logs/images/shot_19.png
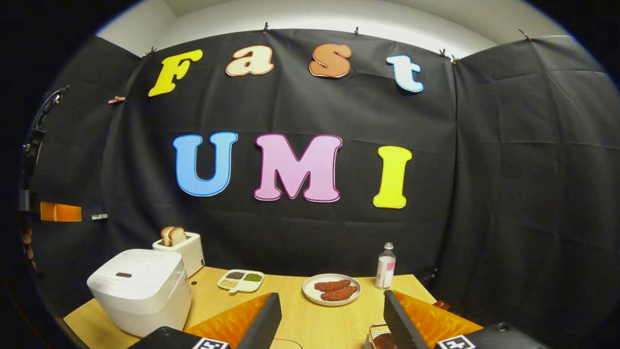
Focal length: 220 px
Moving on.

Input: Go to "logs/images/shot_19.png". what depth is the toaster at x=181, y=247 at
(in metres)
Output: Roughly 0.612 meters.
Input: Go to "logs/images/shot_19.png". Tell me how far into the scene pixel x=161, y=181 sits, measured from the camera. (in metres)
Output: Looks like 0.819 meters.
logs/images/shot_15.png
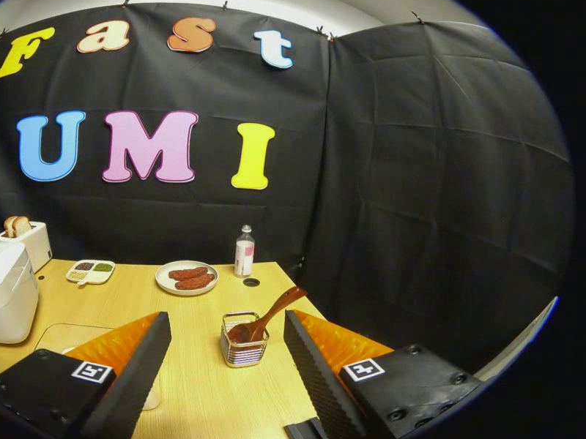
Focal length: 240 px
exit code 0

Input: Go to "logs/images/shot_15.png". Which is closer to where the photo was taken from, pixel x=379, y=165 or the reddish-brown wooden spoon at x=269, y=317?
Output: the reddish-brown wooden spoon at x=269, y=317
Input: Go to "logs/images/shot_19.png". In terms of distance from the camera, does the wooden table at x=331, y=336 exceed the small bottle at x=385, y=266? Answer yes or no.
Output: No
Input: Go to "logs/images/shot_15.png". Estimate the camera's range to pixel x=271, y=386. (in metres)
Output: I'd say 0.332 meters.
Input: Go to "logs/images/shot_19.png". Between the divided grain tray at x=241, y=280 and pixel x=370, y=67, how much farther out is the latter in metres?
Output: About 0.303 meters further away.
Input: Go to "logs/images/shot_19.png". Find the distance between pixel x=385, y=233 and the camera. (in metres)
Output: Depth: 0.881 meters.
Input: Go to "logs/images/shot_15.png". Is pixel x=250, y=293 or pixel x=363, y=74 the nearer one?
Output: pixel x=250, y=293
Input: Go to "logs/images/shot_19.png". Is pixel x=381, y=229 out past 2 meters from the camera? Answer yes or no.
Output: No
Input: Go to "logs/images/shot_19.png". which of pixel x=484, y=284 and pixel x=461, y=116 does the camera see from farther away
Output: Pixel x=461, y=116 is further away.
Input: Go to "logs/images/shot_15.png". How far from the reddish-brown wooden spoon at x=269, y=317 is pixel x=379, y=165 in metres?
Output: Just about 0.807 meters.
